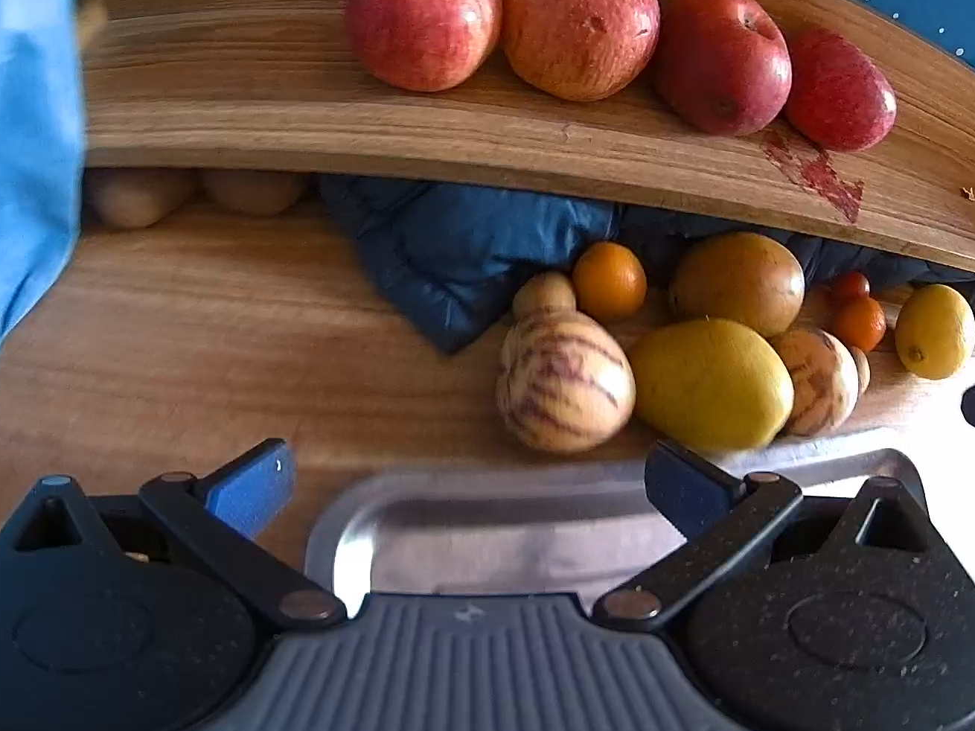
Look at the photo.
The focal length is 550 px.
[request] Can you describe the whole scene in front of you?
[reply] My open gripper is above a shiny metal tray, in front of a wooden surface with an assortment of fruit on it. Red apples or similar red fruit sit in a row on a raised wooden ledge at the back, and a dark blue padded fabric pokes out beneath it. Closer to me are yellow, orange, brown and purple-streaked fruits, with some light blue material at the left edge.
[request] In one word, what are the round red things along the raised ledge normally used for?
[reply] Eating
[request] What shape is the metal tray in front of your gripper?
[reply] Rectangular with rounded corners
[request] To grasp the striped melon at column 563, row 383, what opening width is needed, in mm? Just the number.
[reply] 50
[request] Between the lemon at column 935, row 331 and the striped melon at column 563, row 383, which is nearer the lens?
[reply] striped melon
